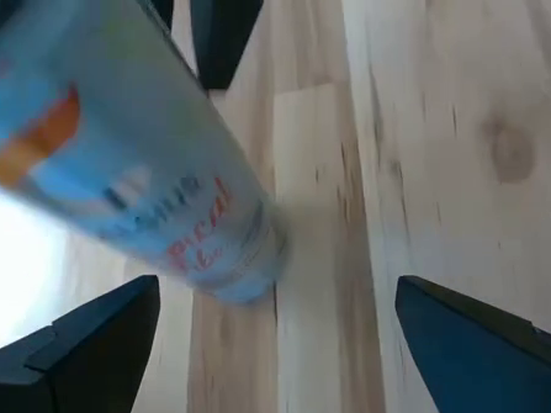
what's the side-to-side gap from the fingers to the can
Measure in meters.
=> left: 0.044 metres
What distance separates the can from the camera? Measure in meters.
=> roughly 0.065 metres
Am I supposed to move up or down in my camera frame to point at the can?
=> up
